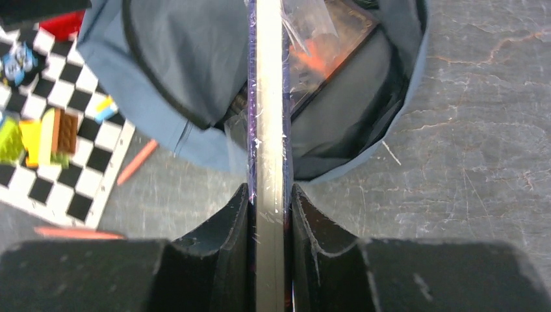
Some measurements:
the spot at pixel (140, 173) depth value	405 millimetres
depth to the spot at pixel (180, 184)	394 millimetres
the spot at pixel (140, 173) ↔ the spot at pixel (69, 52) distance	246 millimetres
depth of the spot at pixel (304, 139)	346 millimetres
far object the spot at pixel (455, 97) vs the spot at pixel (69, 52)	The spot at pixel (69, 52)
